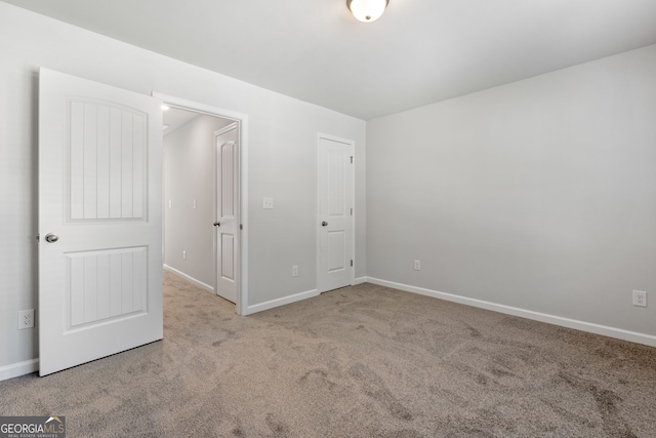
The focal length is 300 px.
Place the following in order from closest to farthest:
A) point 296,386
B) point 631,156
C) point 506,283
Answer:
point 296,386
point 631,156
point 506,283

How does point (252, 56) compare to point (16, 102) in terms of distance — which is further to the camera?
point (252, 56)

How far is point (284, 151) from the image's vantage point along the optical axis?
3.50 metres

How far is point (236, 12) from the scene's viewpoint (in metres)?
2.02

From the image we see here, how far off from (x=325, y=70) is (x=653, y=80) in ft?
8.79

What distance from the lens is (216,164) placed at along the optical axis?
12.7 feet

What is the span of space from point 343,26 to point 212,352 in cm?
259

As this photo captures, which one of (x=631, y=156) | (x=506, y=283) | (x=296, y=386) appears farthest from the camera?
(x=506, y=283)

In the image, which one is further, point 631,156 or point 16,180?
point 631,156

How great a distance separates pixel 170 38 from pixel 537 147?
3.40 metres

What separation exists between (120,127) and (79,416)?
6.17 ft

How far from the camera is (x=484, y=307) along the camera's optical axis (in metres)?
3.37

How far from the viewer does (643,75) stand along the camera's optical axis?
246 cm

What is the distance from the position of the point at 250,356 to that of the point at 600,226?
10.3ft

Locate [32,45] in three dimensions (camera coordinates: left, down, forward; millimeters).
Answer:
(1959, -1148, 2006)

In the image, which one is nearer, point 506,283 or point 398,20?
point 398,20

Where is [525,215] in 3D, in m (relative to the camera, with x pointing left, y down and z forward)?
(-2.01, -0.03, 3.08)

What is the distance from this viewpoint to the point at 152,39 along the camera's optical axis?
2320 millimetres

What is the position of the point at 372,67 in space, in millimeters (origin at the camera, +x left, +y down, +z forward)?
(-408, -1389, 2771)

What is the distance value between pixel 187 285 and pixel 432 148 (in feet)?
12.6

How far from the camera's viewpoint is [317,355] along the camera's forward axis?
227 centimetres

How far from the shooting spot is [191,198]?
451 centimetres

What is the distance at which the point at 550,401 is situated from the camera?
173 cm
